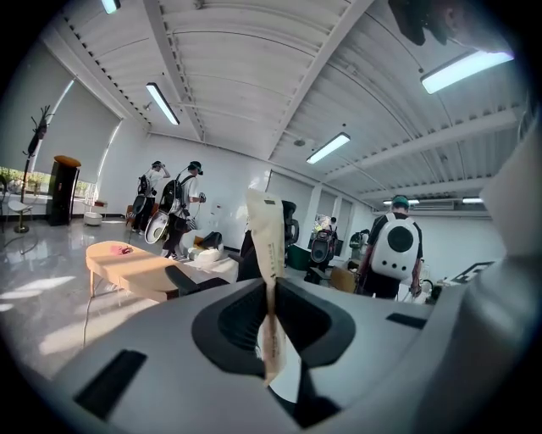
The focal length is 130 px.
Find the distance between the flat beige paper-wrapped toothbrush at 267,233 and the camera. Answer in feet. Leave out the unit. 0.4
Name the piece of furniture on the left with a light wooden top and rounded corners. A table.
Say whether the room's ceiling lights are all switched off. No, they are lit.
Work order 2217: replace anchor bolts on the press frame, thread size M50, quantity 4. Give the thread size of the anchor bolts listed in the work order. The anchor bolts have a thread size of M50.
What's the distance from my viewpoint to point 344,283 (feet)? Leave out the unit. 7.7
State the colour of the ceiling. The ceiling is white.
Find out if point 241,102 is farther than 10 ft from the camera Nope.
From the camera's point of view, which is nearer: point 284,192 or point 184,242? point 184,242
